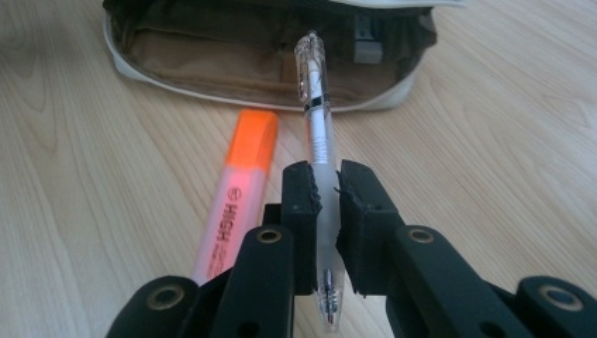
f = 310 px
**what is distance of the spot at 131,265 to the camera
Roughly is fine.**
0.15 meters or so.

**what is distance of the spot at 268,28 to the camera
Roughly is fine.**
0.22 meters or so.

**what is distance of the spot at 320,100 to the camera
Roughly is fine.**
0.12 meters or so.

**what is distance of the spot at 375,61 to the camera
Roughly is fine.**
0.20 meters or so.

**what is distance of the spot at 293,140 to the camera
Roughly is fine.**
0.19 meters or so.

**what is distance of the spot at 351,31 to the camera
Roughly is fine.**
0.21 meters or so.

